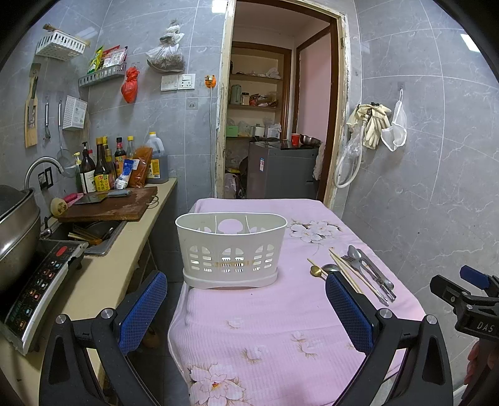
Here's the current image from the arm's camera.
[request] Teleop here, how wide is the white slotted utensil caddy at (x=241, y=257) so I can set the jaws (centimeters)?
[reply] roughly 17.3 centimeters
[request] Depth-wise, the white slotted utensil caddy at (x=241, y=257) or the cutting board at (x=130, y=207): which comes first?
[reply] the white slotted utensil caddy
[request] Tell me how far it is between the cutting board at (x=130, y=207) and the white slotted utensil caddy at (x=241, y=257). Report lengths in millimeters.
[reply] roughly 441 millimeters
